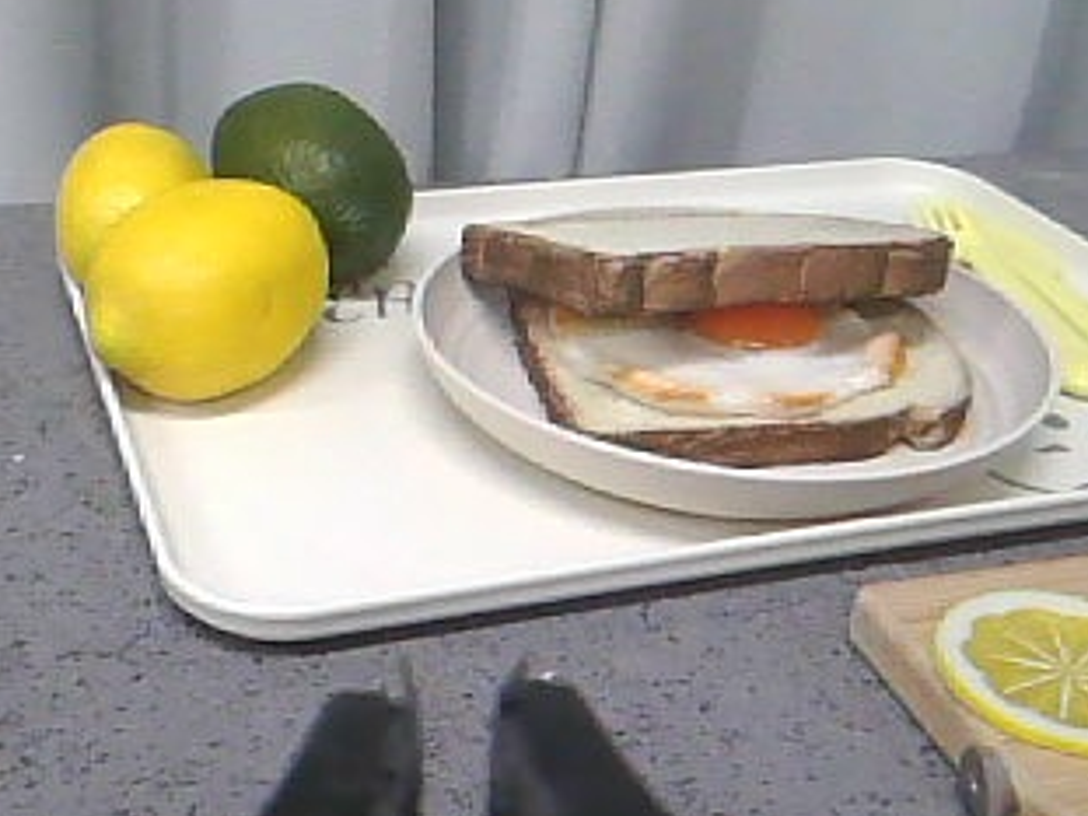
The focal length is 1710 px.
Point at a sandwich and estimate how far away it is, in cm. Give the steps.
Pixel: (680, 334)
Edge pixels: (516, 339), (946, 339)
Span in pixels = 946 - 516 = 430 px
Real span ~ 13.6 cm
Depth = focal length * real span / span in pixels = 1710 * 13.6 / 430 = 54.1 cm
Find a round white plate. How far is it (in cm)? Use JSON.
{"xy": [463, 327], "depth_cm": 57.0}
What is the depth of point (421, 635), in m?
0.429
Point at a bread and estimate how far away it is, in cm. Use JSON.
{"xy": [634, 257], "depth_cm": 48.0}
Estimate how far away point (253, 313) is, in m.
0.507
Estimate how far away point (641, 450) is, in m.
0.482
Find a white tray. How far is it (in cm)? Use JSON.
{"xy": [323, 502], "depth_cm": 47.8}
